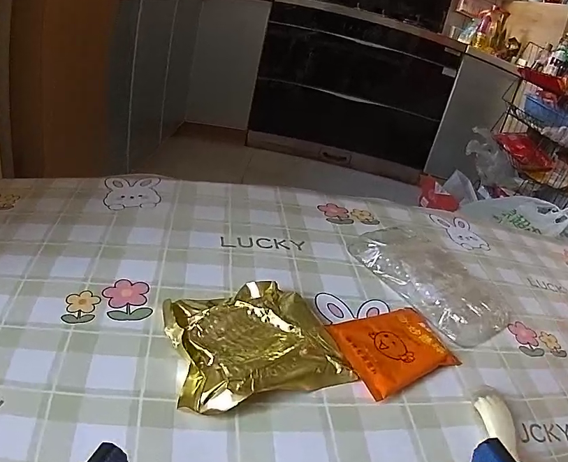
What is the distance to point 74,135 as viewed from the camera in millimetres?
794

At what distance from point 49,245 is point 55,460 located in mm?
245

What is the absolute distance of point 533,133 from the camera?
59.11 inches

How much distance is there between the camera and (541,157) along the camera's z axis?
57.63 inches

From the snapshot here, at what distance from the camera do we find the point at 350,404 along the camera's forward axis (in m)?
0.291

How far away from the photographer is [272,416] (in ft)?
0.890

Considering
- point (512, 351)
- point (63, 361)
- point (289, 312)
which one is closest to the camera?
point (63, 361)

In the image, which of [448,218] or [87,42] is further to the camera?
[87,42]

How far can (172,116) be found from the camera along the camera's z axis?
1852 mm

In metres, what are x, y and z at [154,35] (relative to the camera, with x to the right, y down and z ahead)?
(-0.443, -0.696, 1.343)

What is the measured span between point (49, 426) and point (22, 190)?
0.364m

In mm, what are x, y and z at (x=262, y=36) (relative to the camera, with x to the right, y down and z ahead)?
(-104, -918, 1870)

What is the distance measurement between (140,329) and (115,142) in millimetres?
1088

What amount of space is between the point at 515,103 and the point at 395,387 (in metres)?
1.716

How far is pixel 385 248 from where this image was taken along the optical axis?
471 millimetres

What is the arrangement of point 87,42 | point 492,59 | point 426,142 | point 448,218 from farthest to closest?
point 426,142 > point 492,59 > point 87,42 > point 448,218

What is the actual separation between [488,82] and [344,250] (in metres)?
1.789

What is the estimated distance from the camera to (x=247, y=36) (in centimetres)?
187.5

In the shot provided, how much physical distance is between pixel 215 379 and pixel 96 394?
0.278 ft

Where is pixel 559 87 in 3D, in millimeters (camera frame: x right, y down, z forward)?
(967, -572, 1263)

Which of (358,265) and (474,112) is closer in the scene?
(358,265)

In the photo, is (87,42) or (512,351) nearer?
(512,351)

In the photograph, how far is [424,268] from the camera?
45.3 cm
